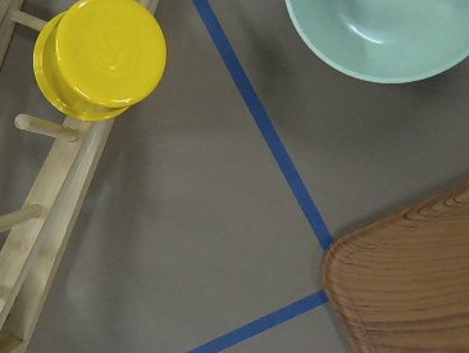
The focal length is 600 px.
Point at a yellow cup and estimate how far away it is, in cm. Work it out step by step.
Location: (99, 55)
Edge pixels: (63, 13), (147, 96)
Size in the image = sqrt((147 - 63)^2 + (96 - 13)^2) = 118 px
Actual size ≈ 6.7 cm
Distance from the camera = focal length * actual size / size in the image = 600 * 6.7 / 118 = 34.1 cm
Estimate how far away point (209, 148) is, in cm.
45.0
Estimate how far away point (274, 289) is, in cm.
44.8
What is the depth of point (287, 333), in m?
0.448
